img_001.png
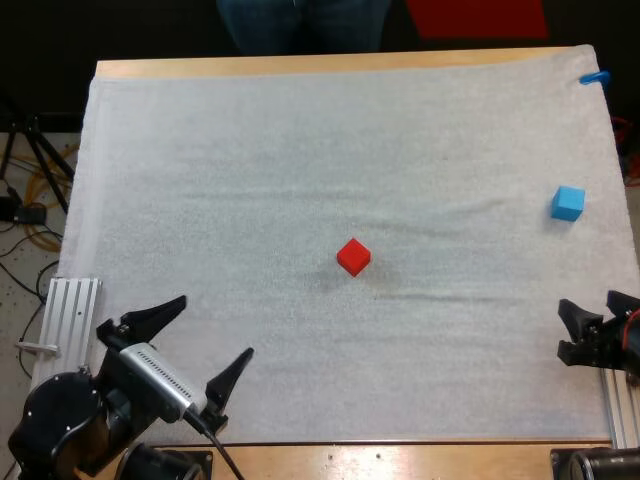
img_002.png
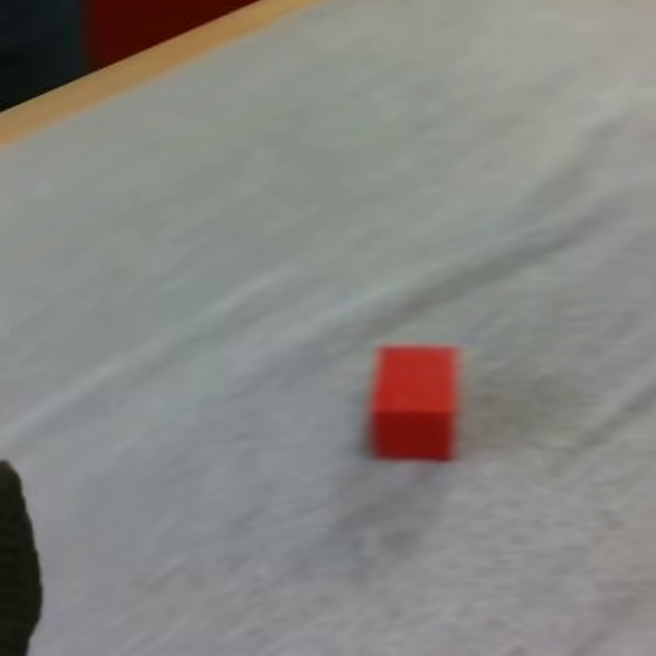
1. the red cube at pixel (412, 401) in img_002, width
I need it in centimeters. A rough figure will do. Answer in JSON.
{"result_cm": 4}
